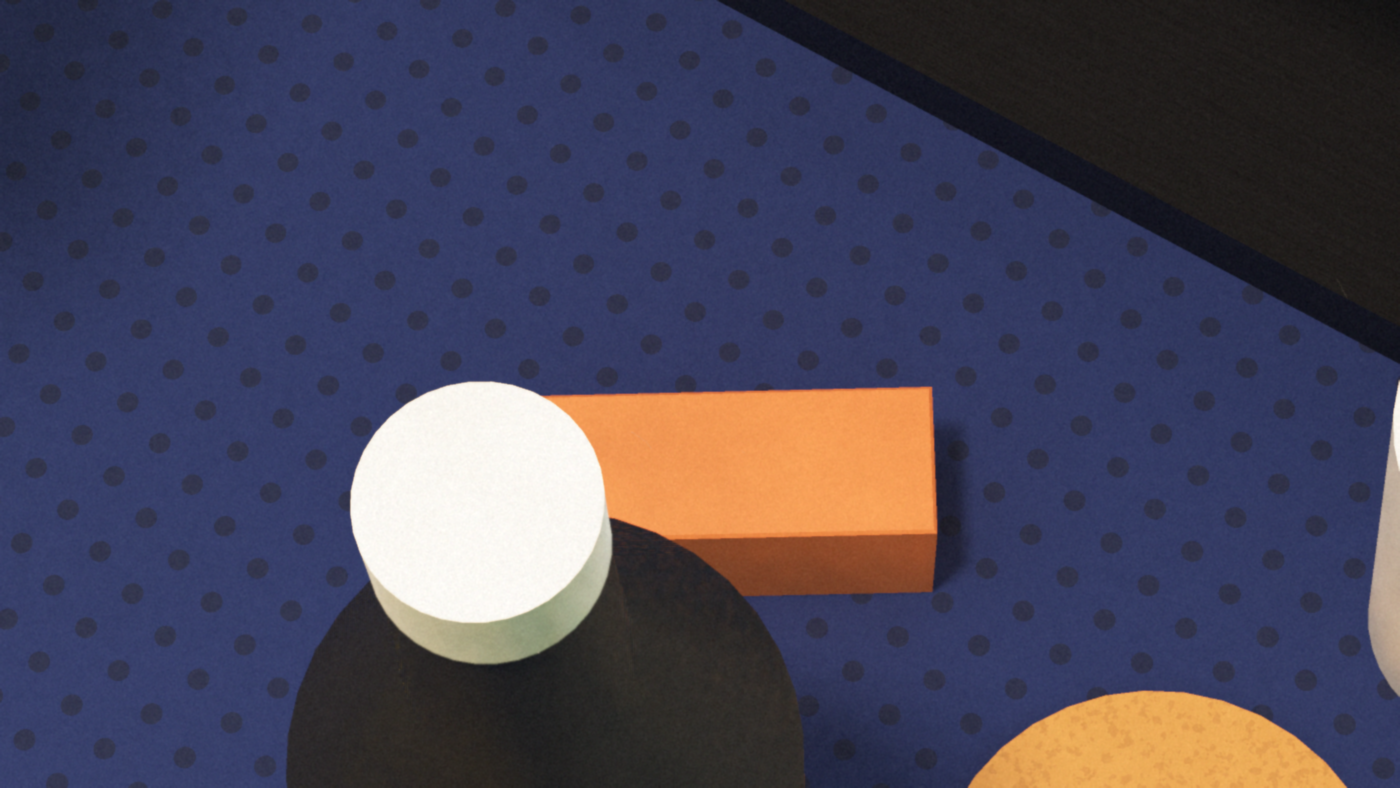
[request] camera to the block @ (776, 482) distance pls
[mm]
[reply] 728
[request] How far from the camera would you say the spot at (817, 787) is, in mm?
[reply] 746
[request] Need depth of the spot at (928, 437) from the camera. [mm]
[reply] 730
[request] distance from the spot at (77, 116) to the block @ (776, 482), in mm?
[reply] 180
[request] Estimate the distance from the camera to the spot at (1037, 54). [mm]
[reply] 781
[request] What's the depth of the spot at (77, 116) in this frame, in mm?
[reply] 802
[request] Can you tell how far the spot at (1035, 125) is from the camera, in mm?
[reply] 775
